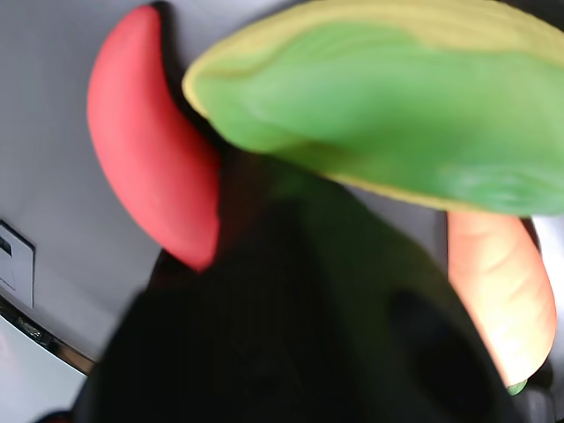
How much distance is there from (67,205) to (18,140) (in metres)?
0.041

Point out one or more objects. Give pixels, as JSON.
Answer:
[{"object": "corn cob", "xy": [388, 105]}]

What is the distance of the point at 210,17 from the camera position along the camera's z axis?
89mm

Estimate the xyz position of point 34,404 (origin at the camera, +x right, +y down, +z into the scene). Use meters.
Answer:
(-0.301, 0.241, 0.341)

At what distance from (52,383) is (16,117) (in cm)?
39.6

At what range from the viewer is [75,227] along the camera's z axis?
16.8 cm

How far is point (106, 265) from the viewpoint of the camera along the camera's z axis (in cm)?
18.4

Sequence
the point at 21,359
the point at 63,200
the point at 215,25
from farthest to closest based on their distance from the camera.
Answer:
the point at 21,359 → the point at 63,200 → the point at 215,25

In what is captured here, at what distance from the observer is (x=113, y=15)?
0.303 feet

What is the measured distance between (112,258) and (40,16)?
0.409 ft

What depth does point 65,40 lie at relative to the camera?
0.100 meters

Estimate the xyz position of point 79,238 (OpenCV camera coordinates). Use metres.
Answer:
(-0.098, 0.012, 0.173)

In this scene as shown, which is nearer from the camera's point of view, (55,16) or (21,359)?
(55,16)

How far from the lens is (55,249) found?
188mm

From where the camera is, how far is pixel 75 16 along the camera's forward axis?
0.305 feet

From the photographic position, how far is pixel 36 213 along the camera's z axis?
0.554ft
